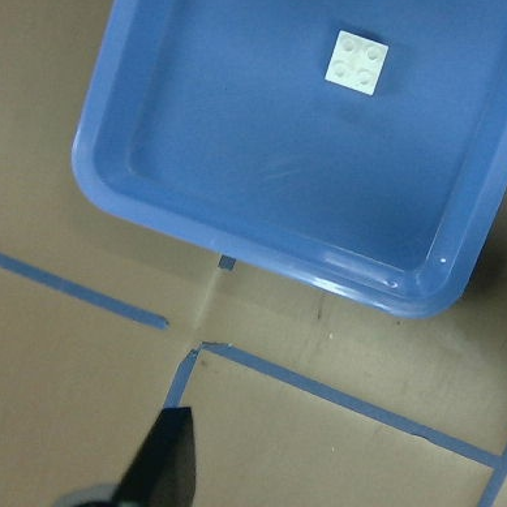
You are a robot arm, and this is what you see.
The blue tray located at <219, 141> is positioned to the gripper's left.
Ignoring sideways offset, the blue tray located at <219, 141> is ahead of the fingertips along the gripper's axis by 25.7 cm.
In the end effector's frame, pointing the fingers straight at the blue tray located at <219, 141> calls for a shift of 9.2 cm to the left and 6.6 cm up.
